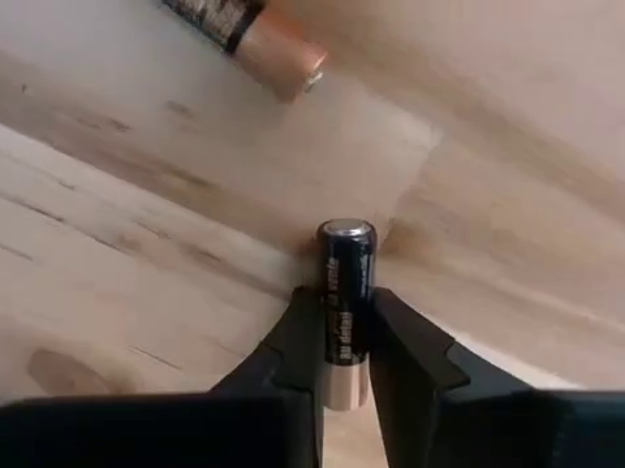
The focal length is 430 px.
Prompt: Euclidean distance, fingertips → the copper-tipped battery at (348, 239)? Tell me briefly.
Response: The distance separating the copper-tipped battery at (348, 239) from the fingertips is 2 cm.

